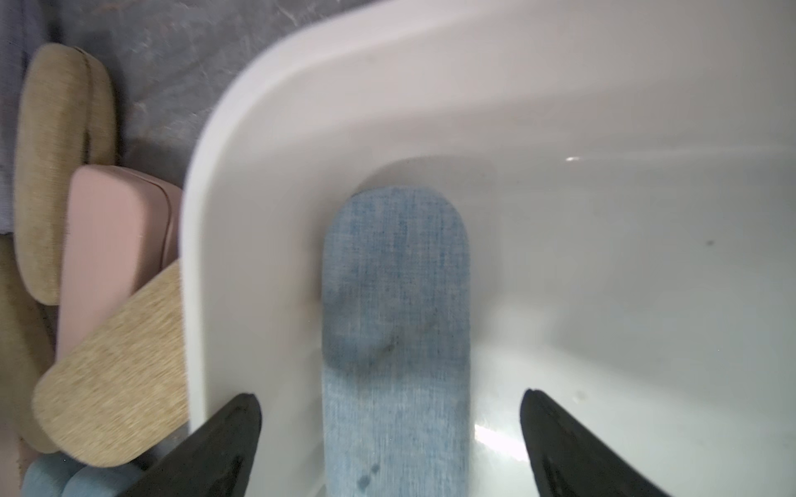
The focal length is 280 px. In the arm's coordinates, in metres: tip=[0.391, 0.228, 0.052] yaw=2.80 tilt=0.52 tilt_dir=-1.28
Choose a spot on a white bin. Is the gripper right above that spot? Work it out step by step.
White bin: pixel (609, 268)
Where the gripper would land: (398, 394)
Offset right in the image ≈ 0.073 m
Offset up in the image ≈ 0.044 m
Image right, in the arm's axes = (cos(yaw), sin(yaw)) = (cos(2.80), sin(2.80)) = (-0.942, 0.335)
Image up, in the arm's axes = (-sin(yaw), cos(yaw)) = (-0.335, -0.942)
Move = offset right × image right + offset up × image up = 0.073 × (-0.942, 0.335) + 0.044 × (-0.335, -0.942) = (-0.084, -0.017) m
New position = tip + move = (0.391, 0.228) + (-0.084, -0.017) = (0.307, 0.211) m
Length of the move = √((-0.084)² + (-0.017)²) = 0.086 m
Lined up (within 0.02 m)? 0.086 ≥ 0.02, so no
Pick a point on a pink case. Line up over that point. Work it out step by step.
Pink case: pixel (122, 208)
Where the gripper would land: (398, 394)
Offset right in the image ≈ -0.160 m
Offset up in the image ≈ 0.068 m
Image right, in the arm's axes = (cos(yaw), sin(yaw)) = (cos(2.80), sin(2.80)) = (-0.942, 0.335)
Image up, in the arm's axes = (-sin(yaw), cos(yaw)) = (-0.335, -0.942)
Move = offset right × image right + offset up × image up = -0.160 × (-0.942, 0.335) + 0.068 × (-0.335, -0.942) = (0.128, -0.118) m
New position = tip + move = (0.391, 0.228) + (0.128, -0.118) = (0.519, 0.110) m
Length of the move = √(0.128² + (-0.118)²) = 0.174 m
Lined up already (within 0.02 m)? 0.174 ≥ 0.02, so no
